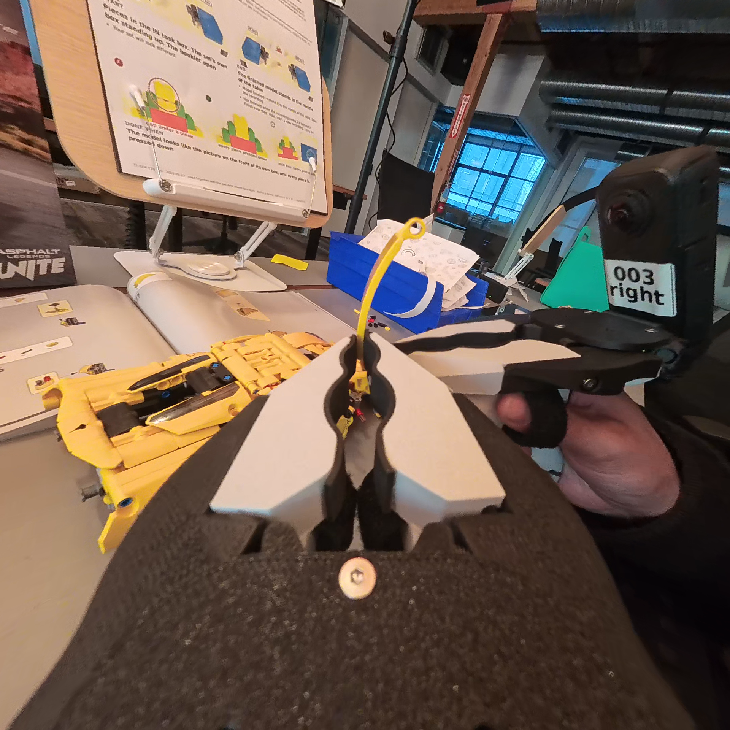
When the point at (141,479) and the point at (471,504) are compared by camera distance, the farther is the point at (141,479).
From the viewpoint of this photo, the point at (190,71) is 13.7 inches away.
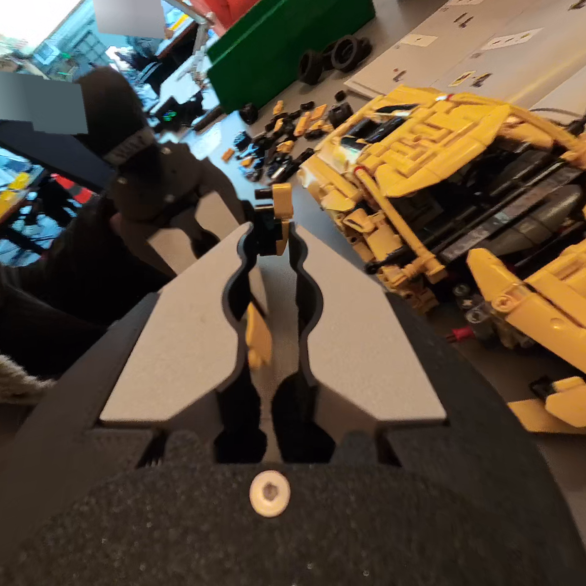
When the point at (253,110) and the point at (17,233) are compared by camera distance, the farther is the point at (17,233).
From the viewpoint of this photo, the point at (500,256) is 6.0 inches away.
